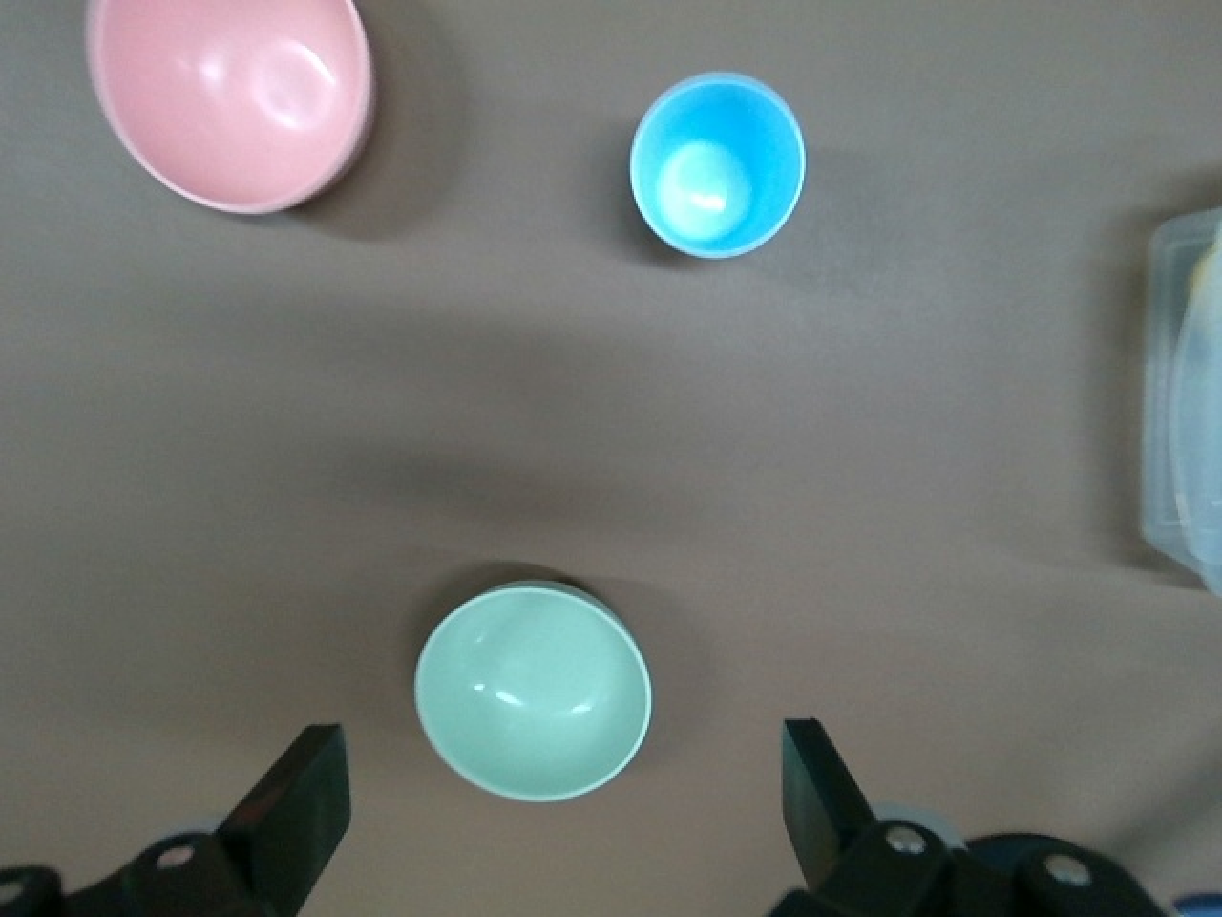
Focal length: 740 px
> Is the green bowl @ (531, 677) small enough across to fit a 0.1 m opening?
No.
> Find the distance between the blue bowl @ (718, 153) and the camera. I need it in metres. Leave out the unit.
0.387
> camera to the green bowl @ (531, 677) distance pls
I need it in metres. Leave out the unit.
0.461
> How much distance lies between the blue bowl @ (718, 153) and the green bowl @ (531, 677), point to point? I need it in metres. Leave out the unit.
0.324
